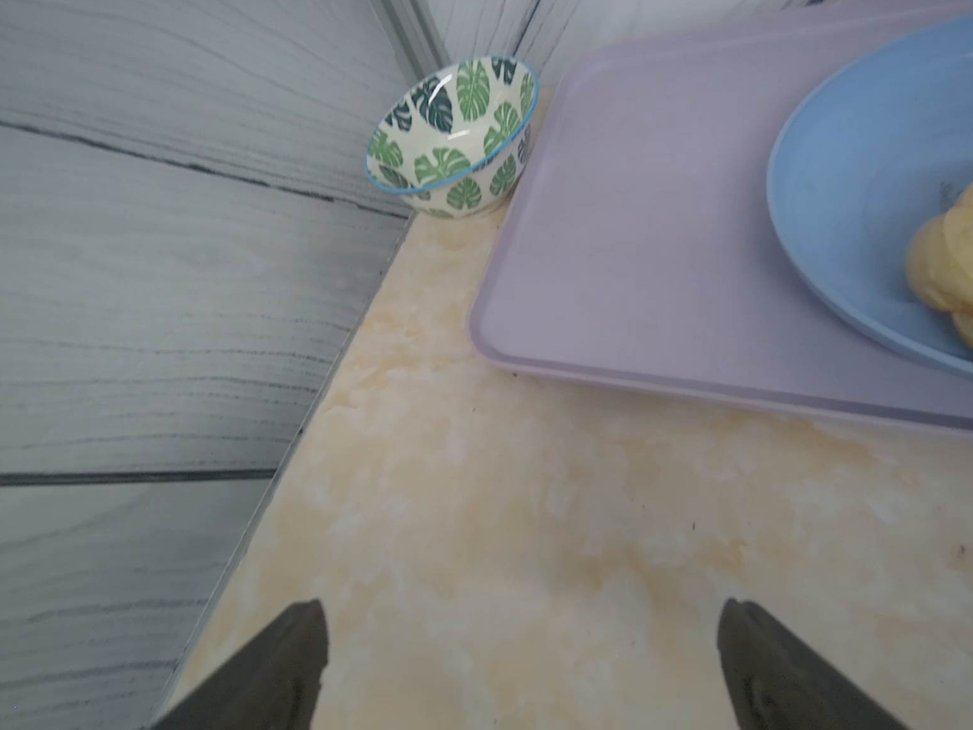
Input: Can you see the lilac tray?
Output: yes
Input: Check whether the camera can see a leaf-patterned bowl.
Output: yes
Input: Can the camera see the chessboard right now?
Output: no
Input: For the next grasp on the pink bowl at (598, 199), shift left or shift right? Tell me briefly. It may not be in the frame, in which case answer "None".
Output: None
